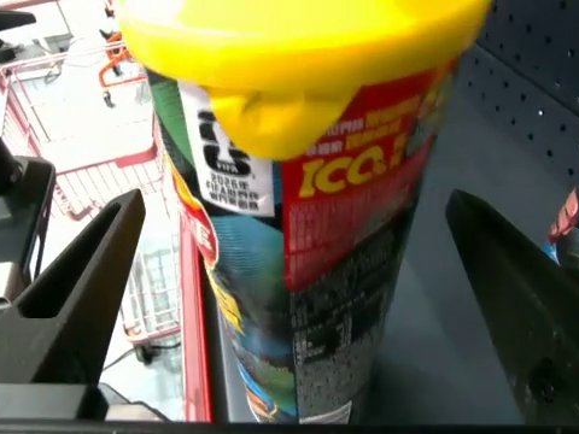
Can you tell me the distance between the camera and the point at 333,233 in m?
0.09

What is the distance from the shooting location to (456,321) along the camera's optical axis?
0.788 feet

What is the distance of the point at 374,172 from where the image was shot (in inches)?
3.11

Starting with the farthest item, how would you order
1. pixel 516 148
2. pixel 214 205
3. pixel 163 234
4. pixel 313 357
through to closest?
pixel 163 234 > pixel 516 148 > pixel 313 357 > pixel 214 205

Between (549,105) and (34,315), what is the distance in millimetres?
379

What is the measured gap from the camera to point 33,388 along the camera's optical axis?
0.06m

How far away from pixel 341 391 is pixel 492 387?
105mm

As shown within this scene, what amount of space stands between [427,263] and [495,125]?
0.19 meters

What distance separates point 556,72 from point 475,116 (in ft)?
0.28

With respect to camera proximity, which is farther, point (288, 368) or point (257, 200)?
point (288, 368)

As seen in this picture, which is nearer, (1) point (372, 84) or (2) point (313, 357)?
(1) point (372, 84)

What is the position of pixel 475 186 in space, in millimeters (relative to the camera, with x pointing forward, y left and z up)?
(328, -148, 25)

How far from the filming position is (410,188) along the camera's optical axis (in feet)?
0.31

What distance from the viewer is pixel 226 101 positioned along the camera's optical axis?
2.47 inches

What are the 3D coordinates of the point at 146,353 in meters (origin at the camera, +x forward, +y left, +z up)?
(1.175, 0.439, -0.419)

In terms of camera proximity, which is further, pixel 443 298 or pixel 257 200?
pixel 443 298

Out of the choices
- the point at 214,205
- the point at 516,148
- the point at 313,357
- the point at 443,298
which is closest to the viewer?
the point at 214,205

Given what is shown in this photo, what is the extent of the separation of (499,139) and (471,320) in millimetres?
205

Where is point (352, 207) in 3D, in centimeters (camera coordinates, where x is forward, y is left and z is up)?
(8.3, -1.3, 0.2)

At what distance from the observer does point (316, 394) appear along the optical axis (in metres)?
0.15

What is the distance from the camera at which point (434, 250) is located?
0.28 m

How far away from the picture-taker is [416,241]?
11.37 inches

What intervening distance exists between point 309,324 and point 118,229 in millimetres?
59
